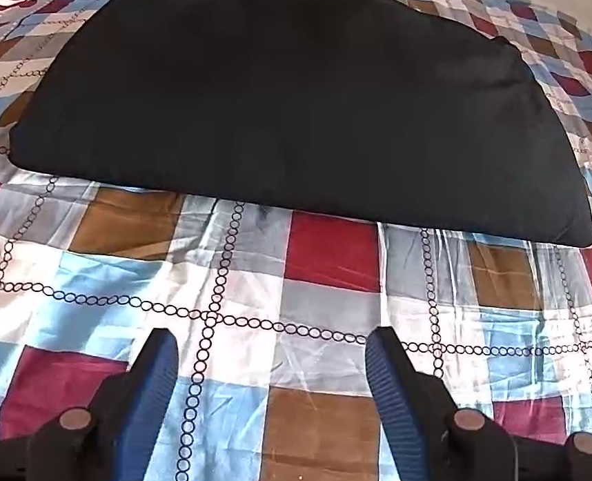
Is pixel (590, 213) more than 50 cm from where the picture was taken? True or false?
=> false
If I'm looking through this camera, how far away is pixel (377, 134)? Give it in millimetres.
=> Approximately 315 mm.
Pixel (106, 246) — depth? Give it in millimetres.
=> The camera is 281 mm from pixel (106, 246).
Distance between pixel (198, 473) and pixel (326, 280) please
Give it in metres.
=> roughly 0.159 m
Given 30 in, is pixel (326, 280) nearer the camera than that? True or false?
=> true
